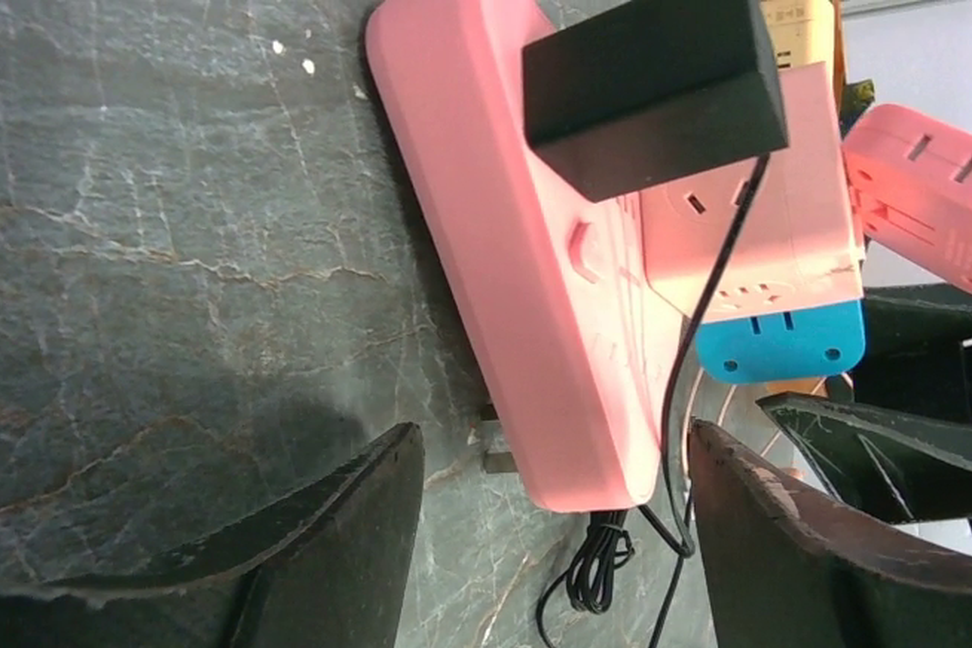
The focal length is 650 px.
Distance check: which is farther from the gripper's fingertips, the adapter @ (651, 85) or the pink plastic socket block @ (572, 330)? The adapter
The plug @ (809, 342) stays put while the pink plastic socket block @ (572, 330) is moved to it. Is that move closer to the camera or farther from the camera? Farther
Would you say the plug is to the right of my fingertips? Yes
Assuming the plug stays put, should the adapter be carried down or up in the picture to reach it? Down
